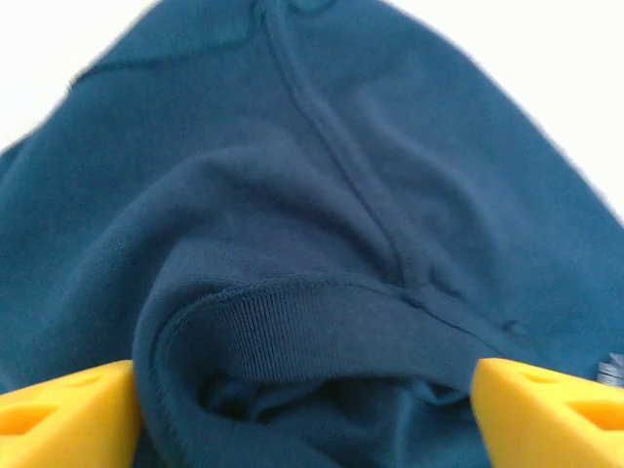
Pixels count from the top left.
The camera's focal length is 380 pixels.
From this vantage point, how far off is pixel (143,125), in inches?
Close to 5.5 inches.
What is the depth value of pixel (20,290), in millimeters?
The camera is 119 millimeters from pixel (20,290).
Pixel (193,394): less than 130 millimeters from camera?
Yes
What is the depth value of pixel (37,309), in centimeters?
Looks like 11.2 centimeters.
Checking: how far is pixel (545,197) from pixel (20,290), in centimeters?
Straight line: 18.9 centimeters.
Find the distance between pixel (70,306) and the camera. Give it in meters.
It's roughly 0.106 meters from the lens.
